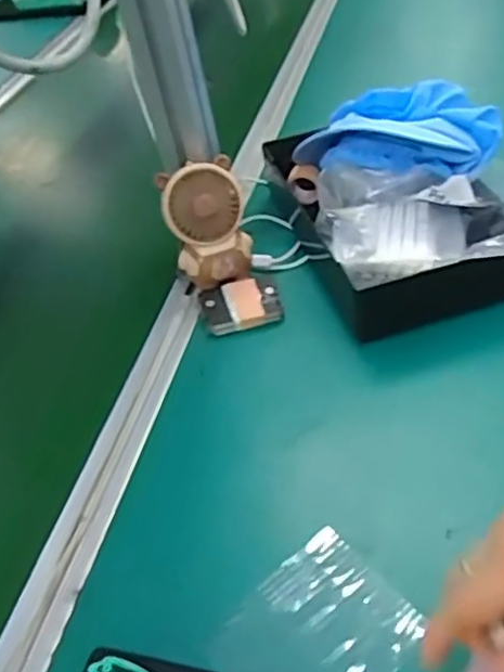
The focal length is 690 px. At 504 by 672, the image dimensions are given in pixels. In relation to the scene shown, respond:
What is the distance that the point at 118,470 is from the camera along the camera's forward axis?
0.491 meters

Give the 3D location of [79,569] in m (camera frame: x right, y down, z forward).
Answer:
(-0.110, 0.149, 0.442)

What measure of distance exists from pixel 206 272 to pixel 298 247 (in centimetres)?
9.5

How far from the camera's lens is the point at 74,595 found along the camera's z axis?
0.430m

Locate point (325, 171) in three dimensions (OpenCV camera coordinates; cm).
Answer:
(6.5, -14.4, 59.8)

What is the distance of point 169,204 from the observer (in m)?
0.574

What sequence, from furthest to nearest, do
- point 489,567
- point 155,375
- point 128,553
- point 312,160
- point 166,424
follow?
point 312,160 → point 155,375 → point 166,424 → point 128,553 → point 489,567

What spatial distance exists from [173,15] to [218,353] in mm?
260

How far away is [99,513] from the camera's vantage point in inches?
18.47

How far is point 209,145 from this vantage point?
59.0 centimetres

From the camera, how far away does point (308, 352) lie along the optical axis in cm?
54.8

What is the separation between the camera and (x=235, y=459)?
498 millimetres

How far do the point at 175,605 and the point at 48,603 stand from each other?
0.080 m

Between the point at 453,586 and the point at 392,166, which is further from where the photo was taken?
the point at 392,166

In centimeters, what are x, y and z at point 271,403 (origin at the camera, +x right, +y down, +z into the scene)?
(1.5, 5.2, 52.2)

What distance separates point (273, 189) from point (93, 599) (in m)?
0.443

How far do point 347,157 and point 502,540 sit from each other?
374 mm

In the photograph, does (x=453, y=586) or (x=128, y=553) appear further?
(x=128, y=553)

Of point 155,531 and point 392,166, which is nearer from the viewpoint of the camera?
point 155,531

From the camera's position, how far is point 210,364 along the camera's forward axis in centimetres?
54.9

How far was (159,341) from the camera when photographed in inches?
23.79

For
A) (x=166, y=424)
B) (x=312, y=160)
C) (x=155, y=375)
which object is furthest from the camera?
(x=312, y=160)

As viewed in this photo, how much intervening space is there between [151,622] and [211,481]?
106 mm
